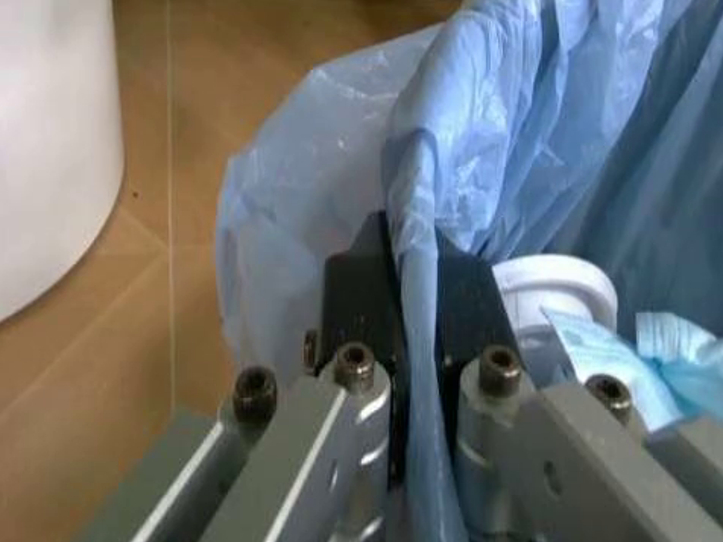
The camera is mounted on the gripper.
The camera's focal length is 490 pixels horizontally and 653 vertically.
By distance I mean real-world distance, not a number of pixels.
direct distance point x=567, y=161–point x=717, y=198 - 0.07 metres
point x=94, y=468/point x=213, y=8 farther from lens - point x=213, y=8
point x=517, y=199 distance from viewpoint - 0.19 metres
